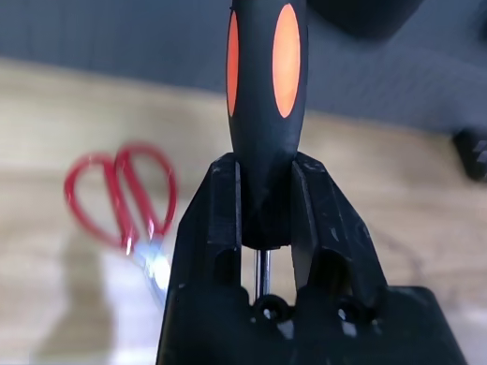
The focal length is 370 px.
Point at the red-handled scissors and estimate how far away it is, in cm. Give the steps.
Position in the image: (121, 163)
Edges: (78, 219), (173, 172)
Span in pixels = √((173 − 78)² + (219 − 172)²) = 106 px
Actual span ≈ 9.3 cm
Distance = focal length × actual span ÷ span in pixels = 370 × 9.3 ÷ 106 = 32.5 cm
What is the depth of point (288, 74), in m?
0.113
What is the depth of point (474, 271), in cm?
44.4
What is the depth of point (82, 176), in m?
0.317
